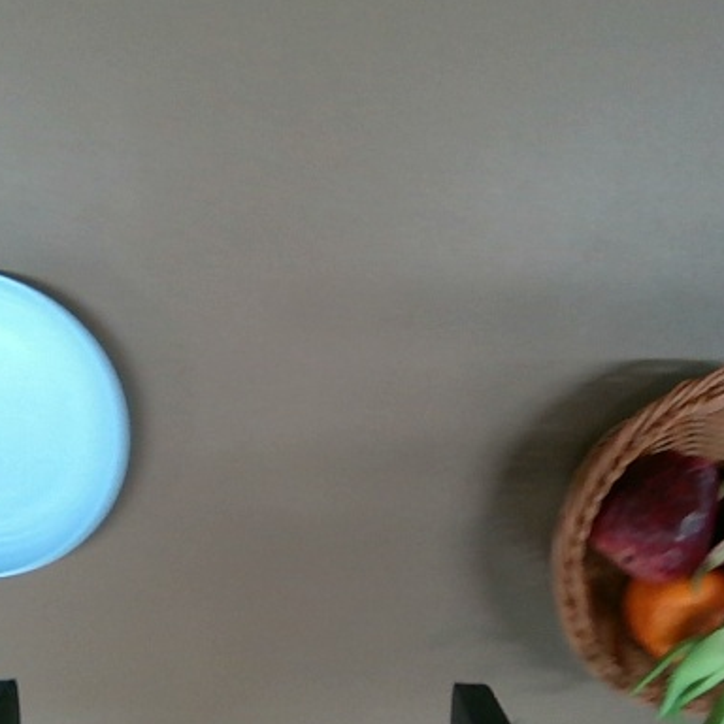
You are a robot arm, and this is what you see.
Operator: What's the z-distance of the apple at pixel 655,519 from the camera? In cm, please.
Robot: The camera is 44.3 centimetres from the apple at pixel 655,519.
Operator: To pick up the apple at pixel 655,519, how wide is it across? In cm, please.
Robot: It's about 6.5 centimetres across.
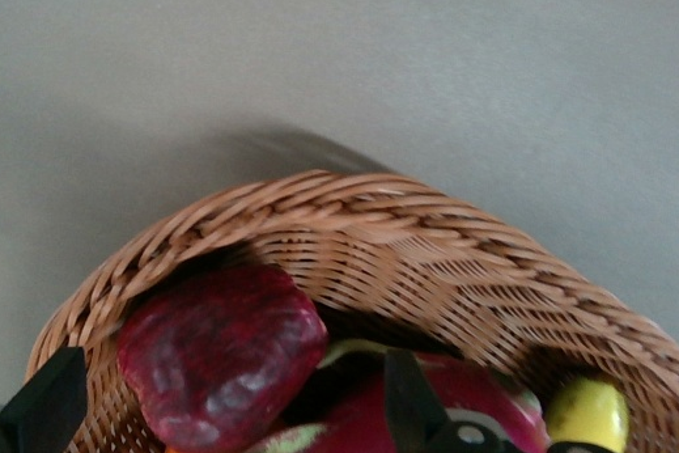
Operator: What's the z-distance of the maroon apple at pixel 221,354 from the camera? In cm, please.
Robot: The camera is 18.3 centimetres from the maroon apple at pixel 221,354.
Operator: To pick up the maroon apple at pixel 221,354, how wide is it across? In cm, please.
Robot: It's about 7.5 centimetres across.
